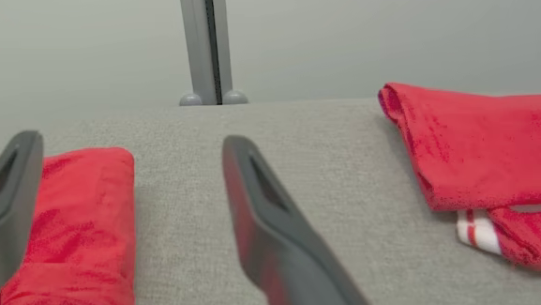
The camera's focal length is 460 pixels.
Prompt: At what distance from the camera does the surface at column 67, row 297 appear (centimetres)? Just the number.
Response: 18.8

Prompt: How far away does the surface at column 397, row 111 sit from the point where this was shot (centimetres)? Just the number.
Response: 38.7

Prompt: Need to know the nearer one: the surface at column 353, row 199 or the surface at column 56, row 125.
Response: surface at column 353, row 199

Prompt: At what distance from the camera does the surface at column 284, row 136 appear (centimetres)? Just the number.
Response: 39.6

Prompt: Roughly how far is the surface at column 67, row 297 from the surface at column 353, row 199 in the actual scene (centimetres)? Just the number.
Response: 19.1

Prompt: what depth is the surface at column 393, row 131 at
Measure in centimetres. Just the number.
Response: 39.9

